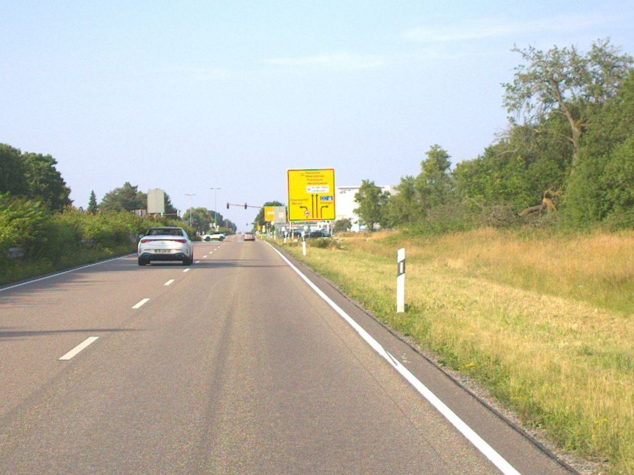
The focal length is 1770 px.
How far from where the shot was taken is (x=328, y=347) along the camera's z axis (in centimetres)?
2186

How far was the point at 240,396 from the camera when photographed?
618 inches

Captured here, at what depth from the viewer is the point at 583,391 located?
16.1m

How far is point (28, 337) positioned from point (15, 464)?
12.4 metres

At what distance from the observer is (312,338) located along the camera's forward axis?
76.6ft

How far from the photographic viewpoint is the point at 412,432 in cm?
1309

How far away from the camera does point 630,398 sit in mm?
14727

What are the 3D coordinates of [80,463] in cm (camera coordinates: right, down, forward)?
(-151, 144, 1131)

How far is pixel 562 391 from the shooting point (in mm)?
15083

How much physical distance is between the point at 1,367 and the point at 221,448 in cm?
702

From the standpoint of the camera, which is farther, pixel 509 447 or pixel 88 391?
pixel 88 391

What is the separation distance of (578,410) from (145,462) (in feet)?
13.6

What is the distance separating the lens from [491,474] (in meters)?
10.9

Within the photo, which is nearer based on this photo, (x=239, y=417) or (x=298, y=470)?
(x=298, y=470)

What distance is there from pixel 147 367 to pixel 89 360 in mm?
1080

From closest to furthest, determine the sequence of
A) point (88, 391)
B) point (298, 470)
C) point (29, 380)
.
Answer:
point (298, 470) → point (88, 391) → point (29, 380)

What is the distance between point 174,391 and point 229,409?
150 cm

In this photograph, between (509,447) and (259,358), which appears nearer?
(509,447)

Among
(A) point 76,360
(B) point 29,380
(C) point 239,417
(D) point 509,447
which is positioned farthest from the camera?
(A) point 76,360

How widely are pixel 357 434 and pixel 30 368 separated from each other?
6520 mm

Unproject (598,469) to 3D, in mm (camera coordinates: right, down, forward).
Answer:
(1839, 1506, 11636)

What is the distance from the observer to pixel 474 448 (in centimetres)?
1224

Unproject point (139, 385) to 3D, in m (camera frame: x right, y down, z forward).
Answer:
(-1.67, 1.39, 16.68)
